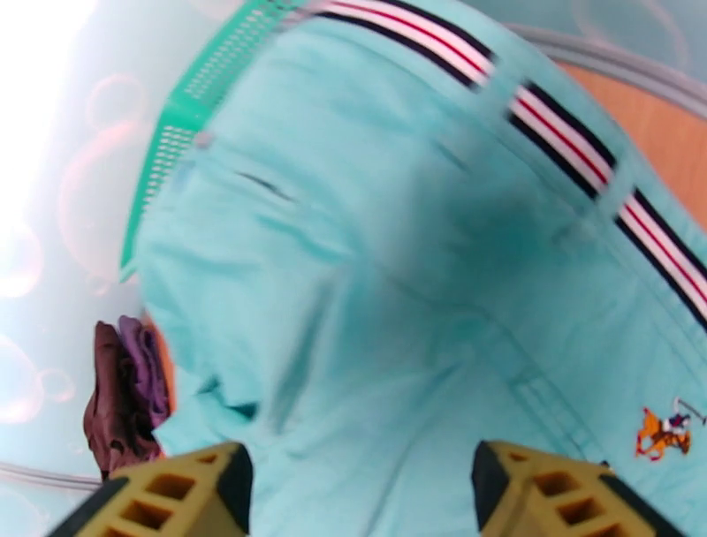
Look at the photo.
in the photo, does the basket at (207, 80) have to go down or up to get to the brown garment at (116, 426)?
down
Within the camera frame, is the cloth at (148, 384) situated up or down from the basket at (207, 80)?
down
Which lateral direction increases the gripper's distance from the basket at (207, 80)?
right
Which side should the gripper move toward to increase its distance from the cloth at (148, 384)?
right
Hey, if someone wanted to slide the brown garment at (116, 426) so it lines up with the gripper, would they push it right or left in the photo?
right
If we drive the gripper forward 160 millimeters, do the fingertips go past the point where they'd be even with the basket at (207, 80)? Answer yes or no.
no
